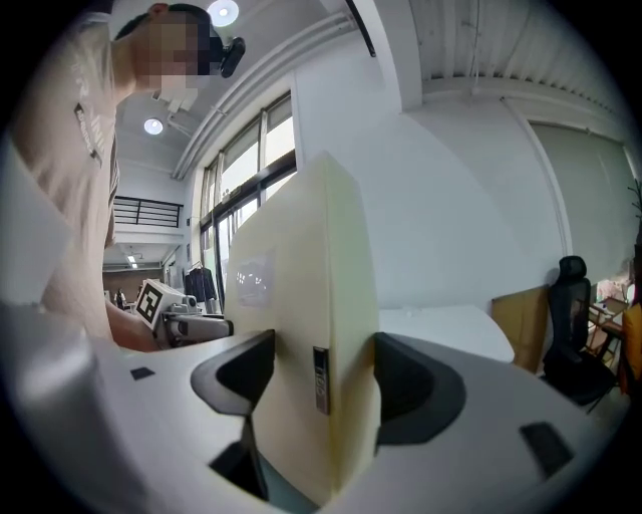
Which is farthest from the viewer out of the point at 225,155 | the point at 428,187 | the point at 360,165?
the point at 225,155

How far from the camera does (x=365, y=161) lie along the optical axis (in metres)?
1.134

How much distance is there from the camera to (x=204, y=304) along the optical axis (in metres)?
2.385

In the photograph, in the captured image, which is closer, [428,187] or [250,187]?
[428,187]

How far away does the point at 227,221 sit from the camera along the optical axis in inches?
101.18

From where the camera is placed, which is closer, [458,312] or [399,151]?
[458,312]

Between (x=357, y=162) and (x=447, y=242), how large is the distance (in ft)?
3.149

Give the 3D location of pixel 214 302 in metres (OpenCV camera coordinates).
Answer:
(-2.146, 0.925, 2.591)

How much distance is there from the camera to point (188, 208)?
10.848 feet

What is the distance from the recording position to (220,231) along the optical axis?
2780mm

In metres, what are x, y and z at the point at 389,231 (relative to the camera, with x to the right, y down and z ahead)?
(0.507, -0.187, 1.062)

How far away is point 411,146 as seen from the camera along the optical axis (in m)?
0.942

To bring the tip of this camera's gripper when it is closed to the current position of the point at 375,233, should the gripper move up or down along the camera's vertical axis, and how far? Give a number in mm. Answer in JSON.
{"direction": "up", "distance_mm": 230}

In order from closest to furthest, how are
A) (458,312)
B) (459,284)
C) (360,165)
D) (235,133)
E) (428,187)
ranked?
(458,312), (459,284), (428,187), (360,165), (235,133)

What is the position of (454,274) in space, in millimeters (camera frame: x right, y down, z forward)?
(905, 123, 829)

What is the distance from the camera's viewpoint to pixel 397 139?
3.255 ft

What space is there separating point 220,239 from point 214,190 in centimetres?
126.2

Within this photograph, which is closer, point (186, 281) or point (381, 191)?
point (381, 191)

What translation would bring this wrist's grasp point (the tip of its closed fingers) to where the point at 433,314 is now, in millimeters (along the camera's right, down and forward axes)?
(656, 284, 620)

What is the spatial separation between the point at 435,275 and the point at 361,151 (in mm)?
1169

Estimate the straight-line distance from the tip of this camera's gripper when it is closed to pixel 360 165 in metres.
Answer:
1.384

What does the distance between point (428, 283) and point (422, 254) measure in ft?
0.682

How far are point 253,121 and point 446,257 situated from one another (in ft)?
13.500

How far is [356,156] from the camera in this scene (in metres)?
1.171

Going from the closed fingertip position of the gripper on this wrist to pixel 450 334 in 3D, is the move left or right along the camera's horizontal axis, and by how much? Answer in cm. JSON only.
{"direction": "right", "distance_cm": 54.6}

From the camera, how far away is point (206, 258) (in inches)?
124.52

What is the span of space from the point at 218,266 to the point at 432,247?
342.4 centimetres
